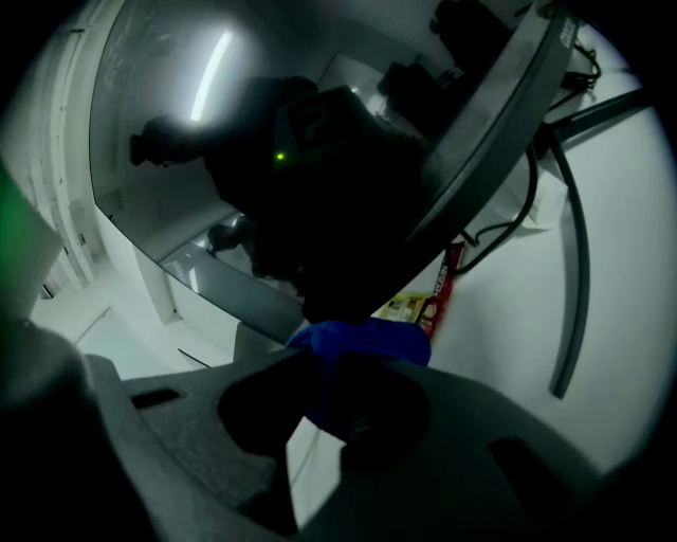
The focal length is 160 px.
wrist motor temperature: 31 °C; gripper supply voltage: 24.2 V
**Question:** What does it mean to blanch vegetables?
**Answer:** Boil briefly, then cool in ice water.

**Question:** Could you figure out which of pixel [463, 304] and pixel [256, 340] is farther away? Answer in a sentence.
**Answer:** As for pixel [463, 304] and pixel [256, 340], the farther away is pixel [256, 340].

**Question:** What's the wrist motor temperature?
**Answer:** 31 °C

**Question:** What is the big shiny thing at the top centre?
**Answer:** It is a dark, glossy screen, like a monitor, showing reflections.

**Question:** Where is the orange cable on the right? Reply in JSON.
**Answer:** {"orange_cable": null, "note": "The cable on the right is black, not orange."}

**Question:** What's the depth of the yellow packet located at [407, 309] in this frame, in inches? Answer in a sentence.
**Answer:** From the lens, the yellow packet located at [407, 309] is about 8.2 inches away.

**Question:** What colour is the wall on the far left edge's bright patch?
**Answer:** Green.

